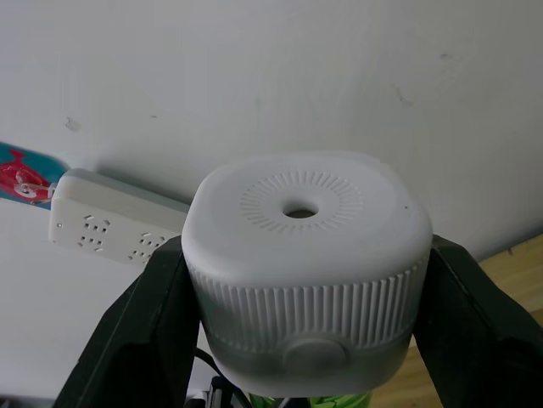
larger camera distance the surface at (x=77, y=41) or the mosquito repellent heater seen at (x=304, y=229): surface at (x=77, y=41)
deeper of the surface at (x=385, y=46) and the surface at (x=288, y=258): surface at (x=385, y=46)
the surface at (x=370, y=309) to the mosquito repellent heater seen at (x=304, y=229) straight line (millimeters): 21
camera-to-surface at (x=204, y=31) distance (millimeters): 184
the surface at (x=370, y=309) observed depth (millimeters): 67
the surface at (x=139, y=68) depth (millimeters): 199
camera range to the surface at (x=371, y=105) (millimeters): 210
